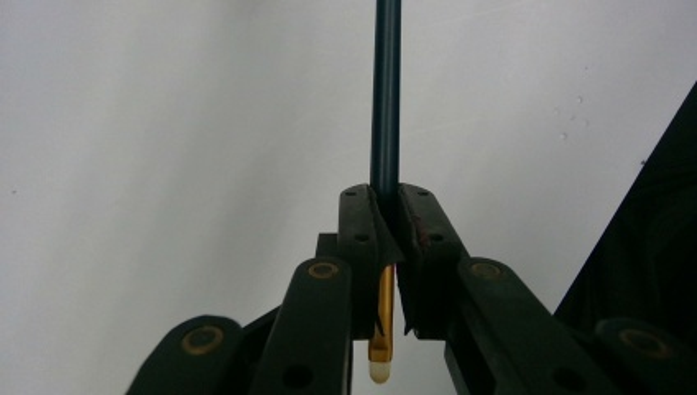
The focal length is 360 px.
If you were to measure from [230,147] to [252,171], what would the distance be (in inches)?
0.75

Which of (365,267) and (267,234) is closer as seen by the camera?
(365,267)

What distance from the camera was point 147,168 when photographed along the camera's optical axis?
0.697 ft

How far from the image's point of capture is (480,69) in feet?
0.679

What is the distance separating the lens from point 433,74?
207 mm

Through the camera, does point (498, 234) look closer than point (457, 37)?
No

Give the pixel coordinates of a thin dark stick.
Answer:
(387, 99)

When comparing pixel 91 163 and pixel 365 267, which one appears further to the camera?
pixel 91 163

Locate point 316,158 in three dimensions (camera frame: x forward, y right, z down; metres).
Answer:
(0.214, -0.020, -0.023)

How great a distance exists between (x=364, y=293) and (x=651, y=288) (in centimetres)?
33.9

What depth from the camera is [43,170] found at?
0.693 ft

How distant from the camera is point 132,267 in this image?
222mm

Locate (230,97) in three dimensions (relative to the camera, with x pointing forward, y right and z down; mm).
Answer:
(207, -69, -58)

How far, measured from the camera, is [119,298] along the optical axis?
225 mm

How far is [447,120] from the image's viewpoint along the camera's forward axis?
0.694 ft

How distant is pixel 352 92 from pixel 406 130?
0.127ft

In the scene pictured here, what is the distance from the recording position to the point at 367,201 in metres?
0.099

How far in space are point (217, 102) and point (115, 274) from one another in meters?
0.126
